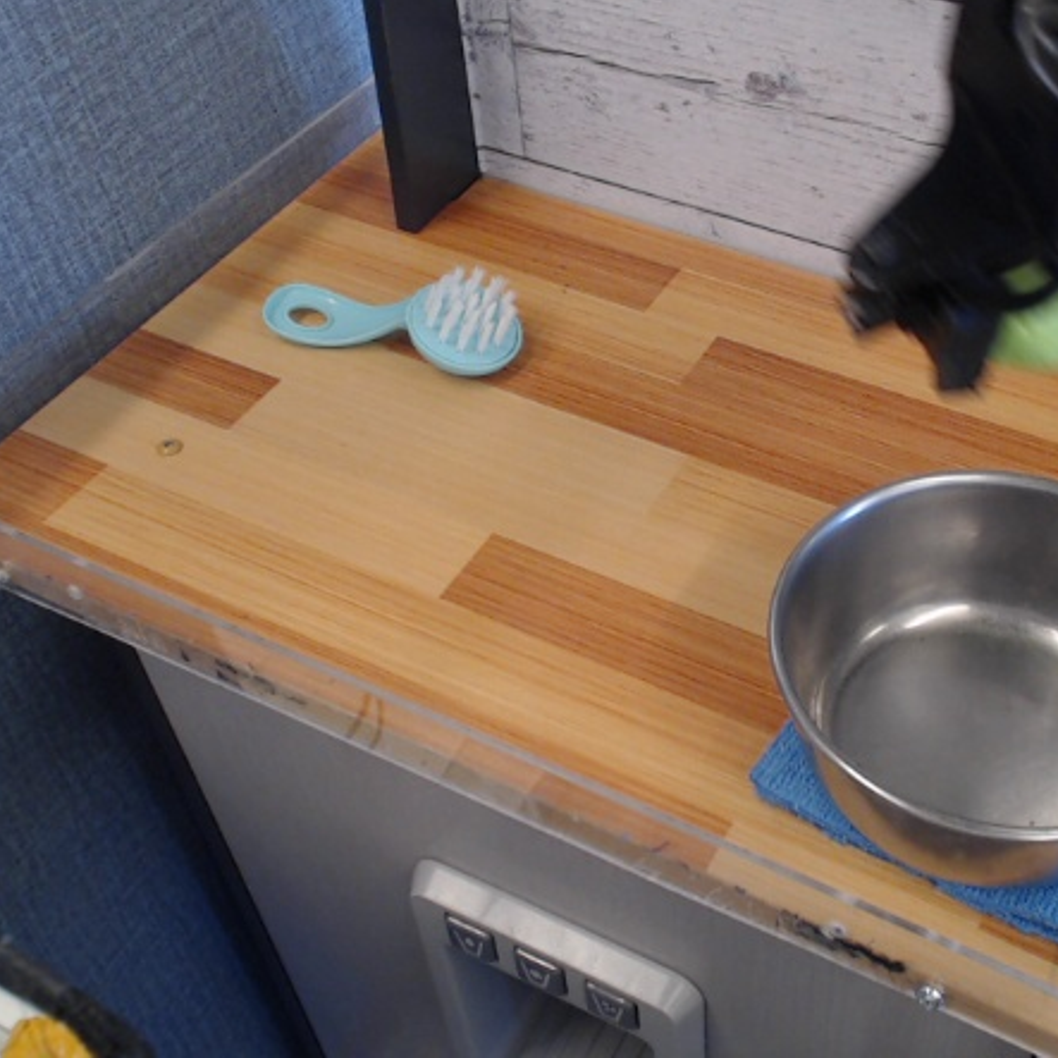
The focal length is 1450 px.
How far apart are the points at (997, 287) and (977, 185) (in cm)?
2.3
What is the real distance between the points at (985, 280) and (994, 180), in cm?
2.1
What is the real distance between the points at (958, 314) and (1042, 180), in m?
0.03
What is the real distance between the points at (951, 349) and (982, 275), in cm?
1.9
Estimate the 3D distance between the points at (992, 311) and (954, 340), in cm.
1.1
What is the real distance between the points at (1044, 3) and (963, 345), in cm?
7.9
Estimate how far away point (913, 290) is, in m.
0.30
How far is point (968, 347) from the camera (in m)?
0.31
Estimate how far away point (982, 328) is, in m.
0.30
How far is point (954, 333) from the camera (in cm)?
30.2
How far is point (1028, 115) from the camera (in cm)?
27.3
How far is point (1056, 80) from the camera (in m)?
0.24
